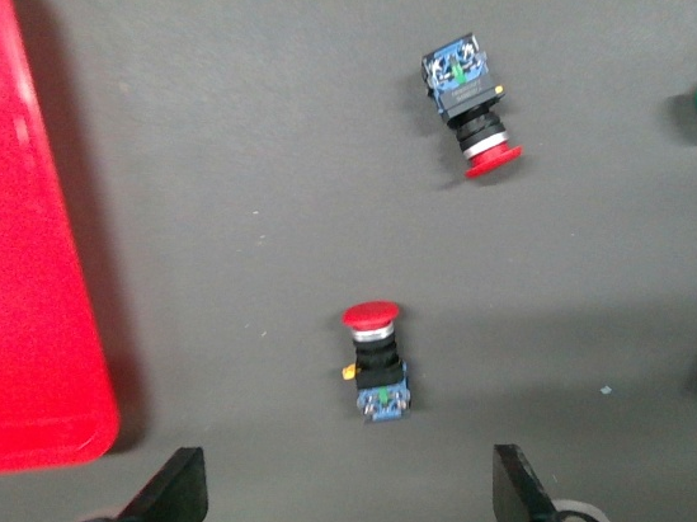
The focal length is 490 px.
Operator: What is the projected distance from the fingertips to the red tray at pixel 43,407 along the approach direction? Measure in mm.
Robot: The red tray at pixel 43,407 is 200 millimetres ahead.
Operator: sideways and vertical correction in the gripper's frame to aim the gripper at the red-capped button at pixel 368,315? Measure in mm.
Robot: The gripper should go 1 millimetre right and 33 millimetres up.
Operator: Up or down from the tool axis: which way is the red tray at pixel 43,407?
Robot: For pointing at the red tray at pixel 43,407, the required vertical shift in the gripper's frame is down.
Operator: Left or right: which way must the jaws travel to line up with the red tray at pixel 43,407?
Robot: Should be left.
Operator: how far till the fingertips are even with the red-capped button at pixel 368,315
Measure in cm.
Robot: About 16.2 centimetres, forward only.
